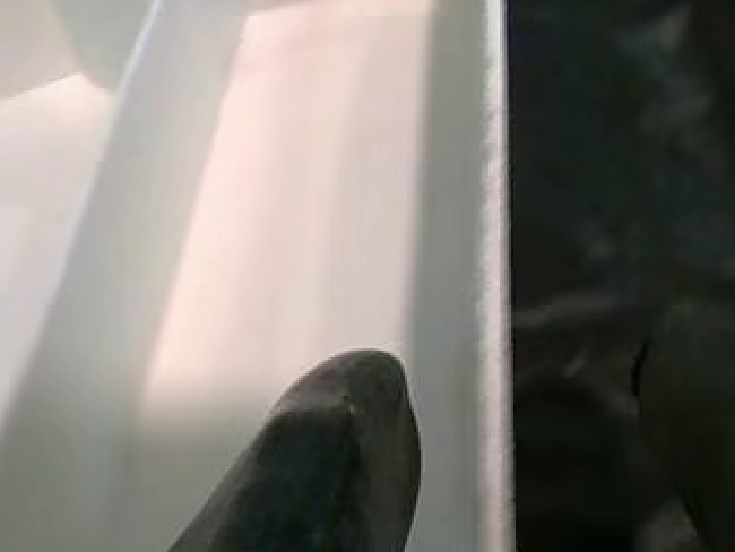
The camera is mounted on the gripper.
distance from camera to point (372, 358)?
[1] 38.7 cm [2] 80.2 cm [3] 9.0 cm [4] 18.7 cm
[3]
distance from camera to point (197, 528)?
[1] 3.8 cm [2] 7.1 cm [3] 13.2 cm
[2]
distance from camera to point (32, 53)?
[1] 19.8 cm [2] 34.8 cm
[1]
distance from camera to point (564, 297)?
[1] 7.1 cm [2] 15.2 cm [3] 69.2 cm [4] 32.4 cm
[2]
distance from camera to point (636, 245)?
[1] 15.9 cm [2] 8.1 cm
[1]
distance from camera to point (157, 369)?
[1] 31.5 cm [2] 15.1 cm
[2]
